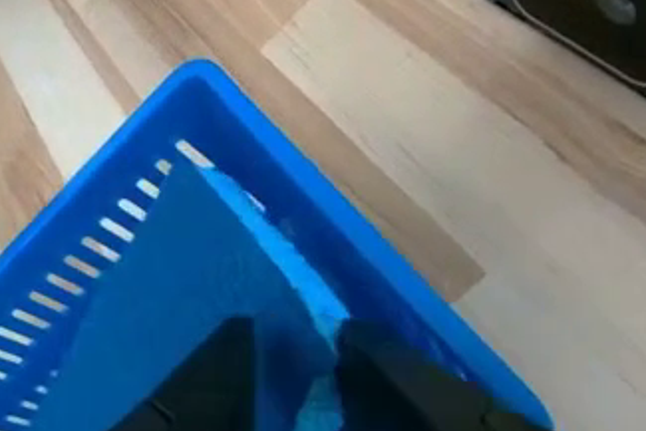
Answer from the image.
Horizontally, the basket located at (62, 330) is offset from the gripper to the left.
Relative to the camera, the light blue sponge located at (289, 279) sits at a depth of 113 mm.
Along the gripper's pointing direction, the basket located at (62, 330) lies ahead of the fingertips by 64 mm.
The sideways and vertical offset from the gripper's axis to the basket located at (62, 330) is 61 mm left and 31 mm down.
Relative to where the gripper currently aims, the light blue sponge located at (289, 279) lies 2 mm left and 10 mm up.
